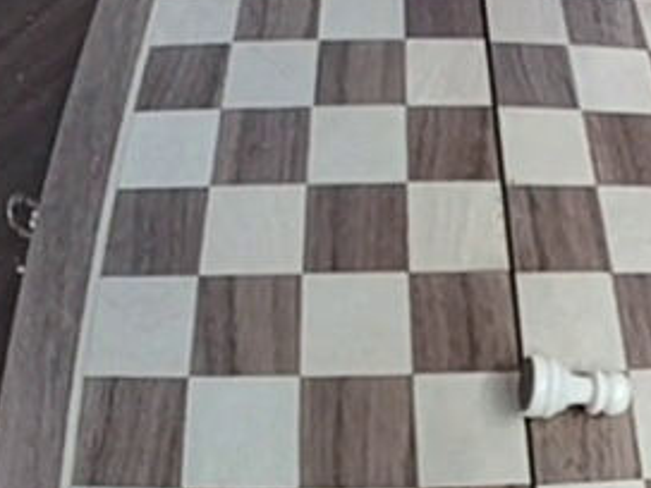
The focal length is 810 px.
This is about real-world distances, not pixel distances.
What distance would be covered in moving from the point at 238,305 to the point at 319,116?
2.75 inches

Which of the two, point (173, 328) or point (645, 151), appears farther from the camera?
point (645, 151)

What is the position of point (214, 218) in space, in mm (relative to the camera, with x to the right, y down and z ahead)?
(-33, -7, 237)

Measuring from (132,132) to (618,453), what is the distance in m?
0.176

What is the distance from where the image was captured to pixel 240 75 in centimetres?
26.6

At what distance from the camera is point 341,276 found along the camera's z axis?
0.224 m

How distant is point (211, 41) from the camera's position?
0.907 ft

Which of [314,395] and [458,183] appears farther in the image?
[458,183]

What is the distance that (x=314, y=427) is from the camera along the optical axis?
0.661 ft

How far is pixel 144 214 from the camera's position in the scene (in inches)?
9.43

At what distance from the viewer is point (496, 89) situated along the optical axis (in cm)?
25.7

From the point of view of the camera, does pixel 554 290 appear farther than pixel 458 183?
No

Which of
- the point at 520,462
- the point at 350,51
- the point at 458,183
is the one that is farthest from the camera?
the point at 350,51

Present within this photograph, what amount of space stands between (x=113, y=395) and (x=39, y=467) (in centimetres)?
2.8

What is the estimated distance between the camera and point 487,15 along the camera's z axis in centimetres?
27.7

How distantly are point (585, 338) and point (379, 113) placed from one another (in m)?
0.097

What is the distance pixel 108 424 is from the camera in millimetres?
205

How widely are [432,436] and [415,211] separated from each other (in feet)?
0.224

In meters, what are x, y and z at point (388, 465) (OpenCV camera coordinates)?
(0.015, 0.055, 0.195)

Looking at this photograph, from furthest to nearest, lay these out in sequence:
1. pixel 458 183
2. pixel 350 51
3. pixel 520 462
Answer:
pixel 350 51 > pixel 458 183 > pixel 520 462

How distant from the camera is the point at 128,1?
0.956ft

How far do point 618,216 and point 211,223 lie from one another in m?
0.121

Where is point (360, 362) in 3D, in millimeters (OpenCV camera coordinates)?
(9, 31, 210)
